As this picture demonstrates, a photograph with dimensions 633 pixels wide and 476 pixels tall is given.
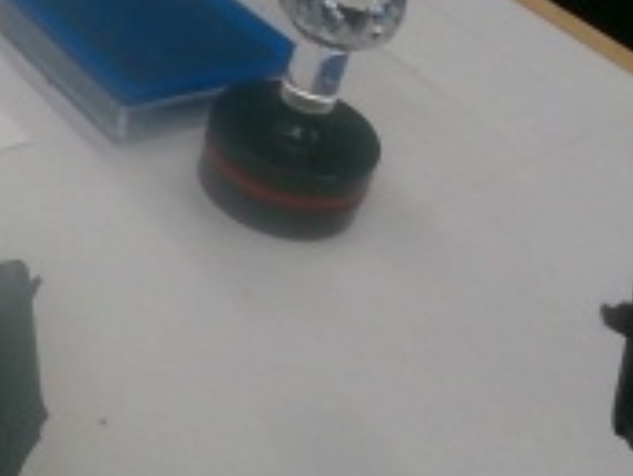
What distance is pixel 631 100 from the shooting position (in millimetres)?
411

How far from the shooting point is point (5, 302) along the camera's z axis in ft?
0.277

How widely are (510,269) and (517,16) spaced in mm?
239

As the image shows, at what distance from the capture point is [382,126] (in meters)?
0.307

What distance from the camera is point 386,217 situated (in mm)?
261

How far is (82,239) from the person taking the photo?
0.206 meters

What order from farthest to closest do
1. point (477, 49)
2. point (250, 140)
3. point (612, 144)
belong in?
point (477, 49), point (612, 144), point (250, 140)

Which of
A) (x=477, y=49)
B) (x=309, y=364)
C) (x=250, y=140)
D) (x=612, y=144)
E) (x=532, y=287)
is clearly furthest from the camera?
(x=477, y=49)

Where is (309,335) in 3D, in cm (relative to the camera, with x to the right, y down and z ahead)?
(-0.2, 2.6, 20.7)

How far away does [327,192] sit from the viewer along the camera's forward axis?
22.6 cm

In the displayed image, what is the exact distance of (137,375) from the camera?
0.583 ft

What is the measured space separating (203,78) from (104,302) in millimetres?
97

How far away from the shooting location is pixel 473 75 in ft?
1.226

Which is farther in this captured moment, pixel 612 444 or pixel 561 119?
pixel 561 119

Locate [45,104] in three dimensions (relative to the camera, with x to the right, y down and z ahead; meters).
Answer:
(-0.085, -0.042, 0.246)

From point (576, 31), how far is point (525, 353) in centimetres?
36.3

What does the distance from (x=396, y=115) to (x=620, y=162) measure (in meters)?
0.105

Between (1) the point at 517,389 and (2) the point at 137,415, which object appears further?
(1) the point at 517,389

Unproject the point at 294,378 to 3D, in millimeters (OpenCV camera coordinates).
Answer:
(-6, 35, 193)

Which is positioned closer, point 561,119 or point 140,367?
point 140,367

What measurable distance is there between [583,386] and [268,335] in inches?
3.68

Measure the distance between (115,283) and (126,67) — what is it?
0.084 metres

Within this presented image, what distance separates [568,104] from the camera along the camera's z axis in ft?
1.248
